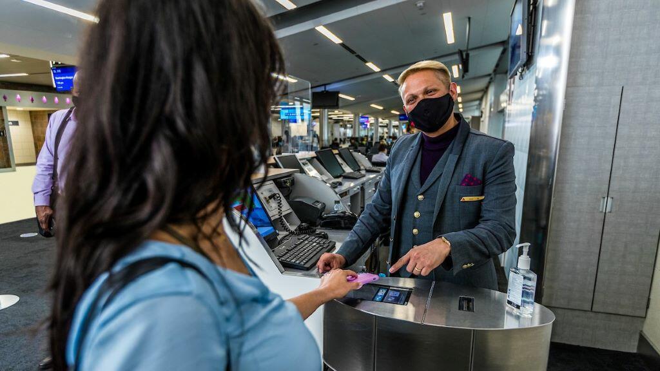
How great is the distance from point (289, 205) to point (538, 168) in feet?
7.02

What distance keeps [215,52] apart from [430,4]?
8194mm

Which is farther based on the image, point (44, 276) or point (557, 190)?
point (44, 276)

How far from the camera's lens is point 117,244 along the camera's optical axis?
39cm

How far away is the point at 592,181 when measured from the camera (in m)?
2.57

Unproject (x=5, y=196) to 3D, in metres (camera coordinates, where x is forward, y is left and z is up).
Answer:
(8.12, 7.43, -0.26)

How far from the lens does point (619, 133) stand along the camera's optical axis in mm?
2477

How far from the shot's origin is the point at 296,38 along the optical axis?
8844 millimetres

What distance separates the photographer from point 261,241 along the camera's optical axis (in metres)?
1.55

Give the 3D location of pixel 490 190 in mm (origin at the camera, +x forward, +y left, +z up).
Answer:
(1410, -636, -22)

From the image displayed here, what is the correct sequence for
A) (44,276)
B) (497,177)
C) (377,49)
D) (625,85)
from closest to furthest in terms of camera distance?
1. (497,177)
2. (625,85)
3. (44,276)
4. (377,49)

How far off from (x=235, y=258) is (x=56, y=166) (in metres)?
2.51

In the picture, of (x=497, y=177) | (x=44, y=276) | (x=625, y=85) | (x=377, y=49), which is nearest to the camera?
(x=497, y=177)

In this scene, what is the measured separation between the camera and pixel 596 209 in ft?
8.46

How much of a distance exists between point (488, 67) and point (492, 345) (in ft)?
50.3

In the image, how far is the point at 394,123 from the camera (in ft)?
155

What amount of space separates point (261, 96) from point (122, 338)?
331mm

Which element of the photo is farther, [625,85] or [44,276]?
[44,276]

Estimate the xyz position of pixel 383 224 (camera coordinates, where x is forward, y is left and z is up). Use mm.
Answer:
(1705, -255, -187)

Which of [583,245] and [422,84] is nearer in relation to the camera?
[422,84]

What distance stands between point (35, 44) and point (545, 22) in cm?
774

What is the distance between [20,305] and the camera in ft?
10.2

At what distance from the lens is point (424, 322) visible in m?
1.13
